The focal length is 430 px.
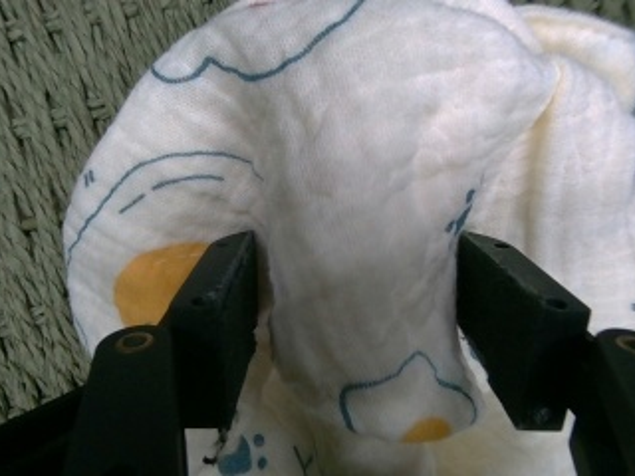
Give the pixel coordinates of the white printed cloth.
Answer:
[376, 157]

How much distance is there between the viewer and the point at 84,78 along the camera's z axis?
0.382ft

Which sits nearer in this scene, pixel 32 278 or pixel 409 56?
pixel 409 56

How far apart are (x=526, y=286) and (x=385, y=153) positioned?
3.5 cm

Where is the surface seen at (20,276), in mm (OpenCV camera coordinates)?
(-83, 11, 120)

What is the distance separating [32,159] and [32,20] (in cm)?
3.6

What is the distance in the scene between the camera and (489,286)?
0.08 meters

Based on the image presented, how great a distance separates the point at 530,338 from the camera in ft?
0.23

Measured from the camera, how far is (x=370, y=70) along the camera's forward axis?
0.08 m

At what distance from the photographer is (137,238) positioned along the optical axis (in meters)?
0.09

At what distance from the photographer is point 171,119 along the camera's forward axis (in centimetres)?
9.0

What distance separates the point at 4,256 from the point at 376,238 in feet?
0.34

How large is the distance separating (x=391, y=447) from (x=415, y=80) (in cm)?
7.6

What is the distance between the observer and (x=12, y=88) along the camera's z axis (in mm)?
115

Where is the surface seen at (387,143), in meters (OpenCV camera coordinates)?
(0.013, -0.018, 0.082)

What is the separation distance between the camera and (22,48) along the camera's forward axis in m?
0.12

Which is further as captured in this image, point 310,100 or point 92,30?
point 92,30
